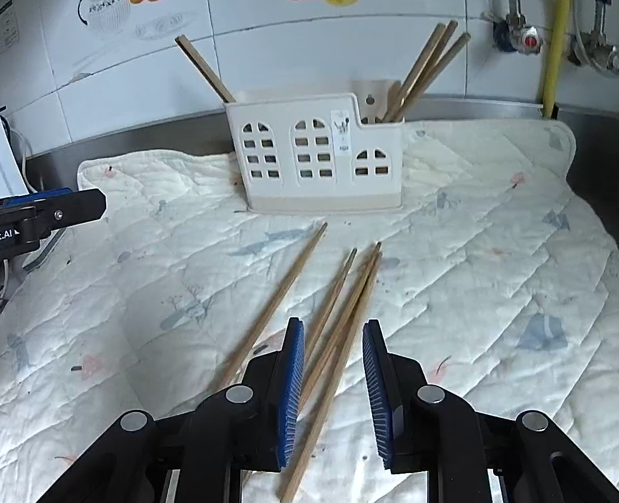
How much distance lies between point column 507, row 236 and point column 404, row 205, point to point in meters? 0.129 meters.
Less than 0.05 meters from the camera: is that where point column 431, row 406 is? No.
How far away from the viewer does point column 582, row 158 sit in meters? 0.381 meters.
distance from point column 475, row 438 to point column 397, row 319 in meters? 0.214 meters.
